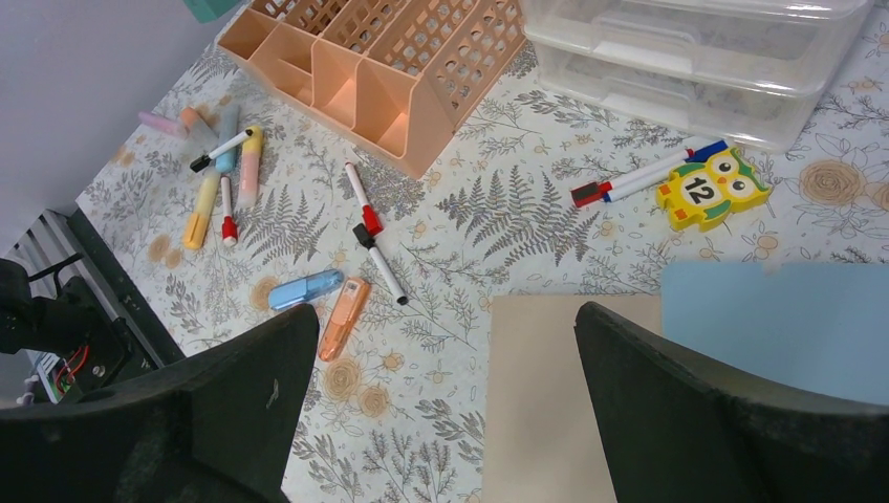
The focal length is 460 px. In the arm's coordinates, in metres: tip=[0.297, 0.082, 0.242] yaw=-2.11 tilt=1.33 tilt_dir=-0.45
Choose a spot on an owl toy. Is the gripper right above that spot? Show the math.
Owl toy: at (711, 189)
Spot straight below the gripper: (557, 398)
Gap right in the image ≈ 0.135 m
Gap up in the image ≈ 0.150 m
Image right, in the arm's axes = (cos(yaw), sin(yaw)) = (cos(-2.11), sin(-2.11)) = (-0.513, -0.858)
Image up, in the arm's axes = (-sin(yaw), cos(yaw)) = (0.858, -0.513)
Move = gap right · image right + gap up · image up = 0.135 · (-0.513, -0.858) + 0.150 · (0.858, -0.513) = (0.059, -0.193) m
New position = tip + move = (0.297, 0.082) + (0.059, -0.193) = (0.356, -0.111) m
Length of the move = √(0.059² + (-0.193)²) = 0.202 m
Lined up (within 0.02 m)? 0.202 ≥ 0.02, so no
